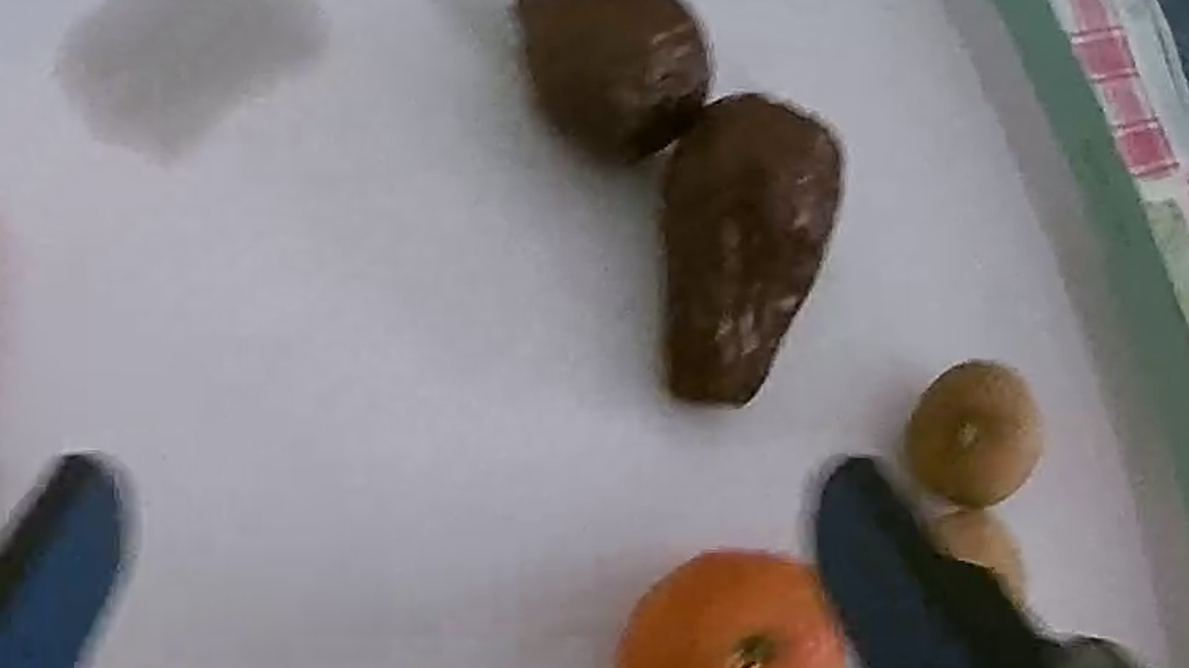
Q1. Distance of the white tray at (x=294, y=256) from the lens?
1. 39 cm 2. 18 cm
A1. 2.

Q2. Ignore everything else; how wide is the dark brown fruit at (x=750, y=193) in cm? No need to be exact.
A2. 3 cm

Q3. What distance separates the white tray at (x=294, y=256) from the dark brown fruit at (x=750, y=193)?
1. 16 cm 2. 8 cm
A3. 2.

